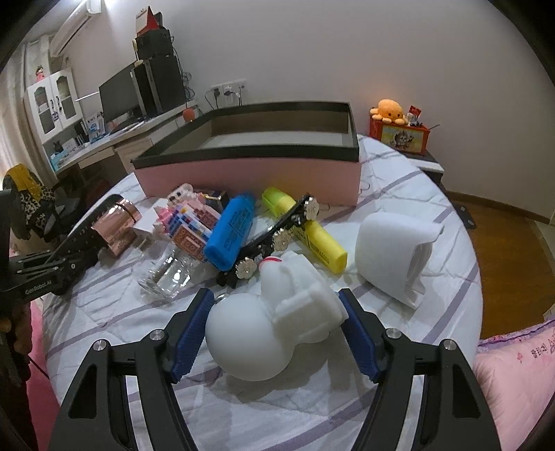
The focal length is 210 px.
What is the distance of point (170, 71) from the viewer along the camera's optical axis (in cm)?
87.3

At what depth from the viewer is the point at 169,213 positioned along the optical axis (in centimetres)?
17.4

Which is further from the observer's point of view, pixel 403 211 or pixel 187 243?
pixel 403 211

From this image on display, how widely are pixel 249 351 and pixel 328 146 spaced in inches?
6.23

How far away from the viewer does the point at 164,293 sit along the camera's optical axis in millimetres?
146

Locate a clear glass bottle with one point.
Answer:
(167, 274)

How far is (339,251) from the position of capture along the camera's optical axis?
5.26 inches

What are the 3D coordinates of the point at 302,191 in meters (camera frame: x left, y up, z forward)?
(-0.027, 0.044, 0.198)

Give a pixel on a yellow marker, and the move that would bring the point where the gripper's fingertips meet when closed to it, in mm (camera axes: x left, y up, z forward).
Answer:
(312, 236), offset (-26, 38, 20)

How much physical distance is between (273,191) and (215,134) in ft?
0.963

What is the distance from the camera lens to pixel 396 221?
0.110 m

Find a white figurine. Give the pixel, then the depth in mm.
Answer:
[274, 323], 86 mm

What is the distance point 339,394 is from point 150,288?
0.487 feet

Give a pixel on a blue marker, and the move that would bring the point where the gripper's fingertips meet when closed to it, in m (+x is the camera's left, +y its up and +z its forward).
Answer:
(231, 230), offset (0.030, 0.041, 0.017)

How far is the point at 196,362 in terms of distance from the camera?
0.351 feet

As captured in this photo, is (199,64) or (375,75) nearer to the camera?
(375,75)

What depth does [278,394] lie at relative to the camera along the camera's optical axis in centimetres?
9.0

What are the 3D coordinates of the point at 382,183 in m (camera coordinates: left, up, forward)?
(-0.123, 0.061, 0.214)

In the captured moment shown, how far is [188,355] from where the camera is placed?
7.2 cm

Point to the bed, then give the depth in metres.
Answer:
(399,194), 0.196 metres

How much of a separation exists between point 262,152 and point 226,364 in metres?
0.168

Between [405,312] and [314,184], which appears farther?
[314,184]

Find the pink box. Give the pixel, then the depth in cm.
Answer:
(250, 173), 20.1 cm
